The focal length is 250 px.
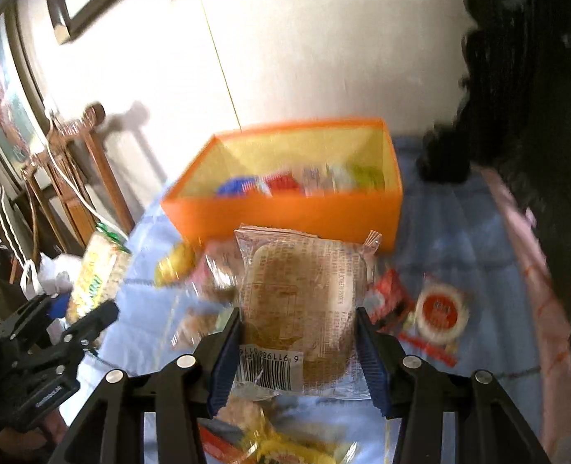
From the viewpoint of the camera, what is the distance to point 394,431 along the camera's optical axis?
0.182 meters

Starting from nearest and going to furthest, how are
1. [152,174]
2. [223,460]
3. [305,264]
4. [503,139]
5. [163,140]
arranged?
1. [305,264]
2. [223,460]
3. [503,139]
4. [163,140]
5. [152,174]

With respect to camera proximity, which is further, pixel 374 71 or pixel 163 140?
pixel 163 140

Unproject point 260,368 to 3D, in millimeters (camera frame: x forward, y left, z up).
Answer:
(99, 11, -59)

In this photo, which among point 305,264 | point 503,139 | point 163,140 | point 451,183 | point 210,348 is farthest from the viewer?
point 163,140

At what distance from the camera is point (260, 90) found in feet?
1.481

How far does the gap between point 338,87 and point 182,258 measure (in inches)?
15.82

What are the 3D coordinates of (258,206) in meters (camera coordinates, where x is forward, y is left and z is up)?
(0.306, 0.032, 0.031)

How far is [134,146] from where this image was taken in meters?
0.600

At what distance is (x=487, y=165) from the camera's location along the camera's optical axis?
352mm

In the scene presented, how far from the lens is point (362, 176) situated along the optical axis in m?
0.446

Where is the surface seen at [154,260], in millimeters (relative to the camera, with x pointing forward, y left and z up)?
(433, 248, -51)

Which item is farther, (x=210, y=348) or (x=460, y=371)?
(x=460, y=371)

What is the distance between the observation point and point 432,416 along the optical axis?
0.043 m

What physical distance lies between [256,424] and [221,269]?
0.190 meters

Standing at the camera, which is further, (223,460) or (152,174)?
(152,174)

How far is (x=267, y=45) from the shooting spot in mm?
376

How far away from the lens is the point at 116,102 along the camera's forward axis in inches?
19.40

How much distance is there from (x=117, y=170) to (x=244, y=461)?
32.85 inches

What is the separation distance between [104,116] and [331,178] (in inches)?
19.90

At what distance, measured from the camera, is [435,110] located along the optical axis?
0.394m

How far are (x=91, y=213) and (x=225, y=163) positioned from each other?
1.546 feet
